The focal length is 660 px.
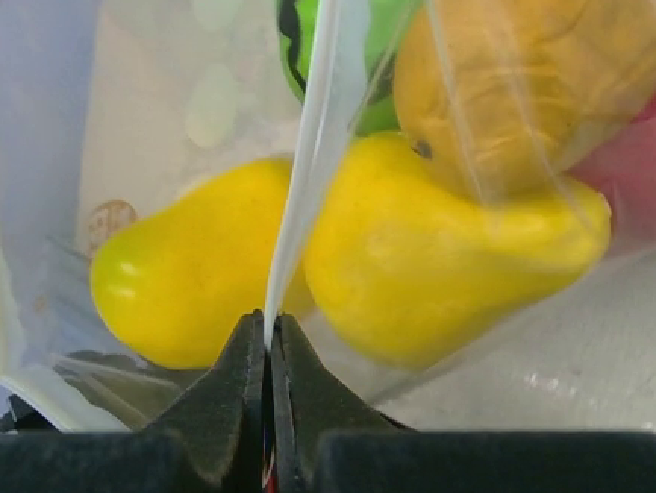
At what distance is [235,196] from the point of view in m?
0.24

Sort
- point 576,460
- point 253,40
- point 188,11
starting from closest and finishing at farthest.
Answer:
point 576,460 → point 253,40 → point 188,11

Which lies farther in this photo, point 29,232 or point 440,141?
point 29,232

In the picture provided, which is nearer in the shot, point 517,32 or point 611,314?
point 517,32

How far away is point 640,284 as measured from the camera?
28.5 cm

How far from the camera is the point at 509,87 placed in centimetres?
18.0

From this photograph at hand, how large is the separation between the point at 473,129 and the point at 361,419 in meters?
0.11

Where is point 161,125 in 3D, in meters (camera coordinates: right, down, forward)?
(-0.130, -0.095, 0.503)

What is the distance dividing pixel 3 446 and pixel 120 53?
55.2 centimetres

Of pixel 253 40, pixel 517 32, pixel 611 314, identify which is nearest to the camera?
pixel 517 32

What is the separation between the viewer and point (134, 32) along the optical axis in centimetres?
52.0

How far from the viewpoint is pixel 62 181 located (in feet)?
1.98

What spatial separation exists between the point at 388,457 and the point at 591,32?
0.17 metres

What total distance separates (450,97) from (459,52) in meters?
0.01

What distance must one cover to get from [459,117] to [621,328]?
155 mm

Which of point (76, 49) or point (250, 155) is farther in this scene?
point (76, 49)

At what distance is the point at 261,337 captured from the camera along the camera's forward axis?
13.8cm

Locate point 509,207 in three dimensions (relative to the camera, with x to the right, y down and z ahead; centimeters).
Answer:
(4.9, -1.1, 18.3)

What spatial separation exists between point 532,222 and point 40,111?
0.52 metres

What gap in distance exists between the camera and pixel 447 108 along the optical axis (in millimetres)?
186

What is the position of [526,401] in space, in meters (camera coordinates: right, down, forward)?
(0.093, 0.073, 0.319)

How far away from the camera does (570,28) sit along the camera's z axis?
0.18m

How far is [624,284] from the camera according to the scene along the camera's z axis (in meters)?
0.29
